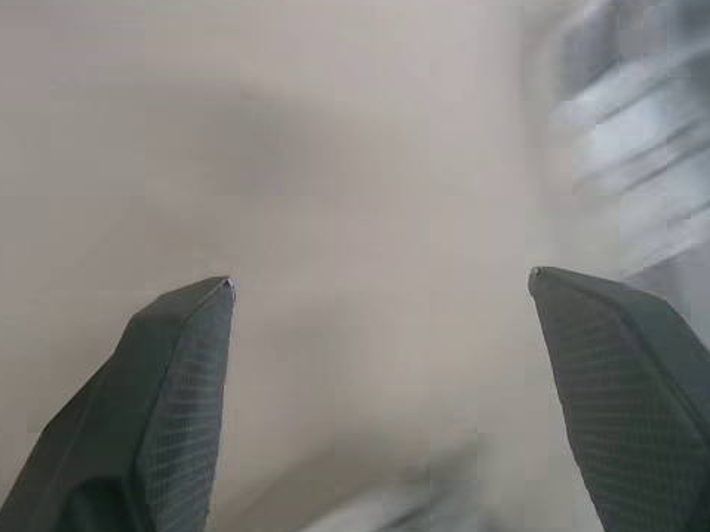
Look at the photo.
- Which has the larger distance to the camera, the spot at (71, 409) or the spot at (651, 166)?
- the spot at (651, 166)
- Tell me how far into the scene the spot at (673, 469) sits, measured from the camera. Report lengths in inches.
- approx. 2.5 inches
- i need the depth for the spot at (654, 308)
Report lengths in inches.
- approx. 3.0 inches
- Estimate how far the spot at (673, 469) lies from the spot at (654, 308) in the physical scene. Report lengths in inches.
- approx. 0.8 inches
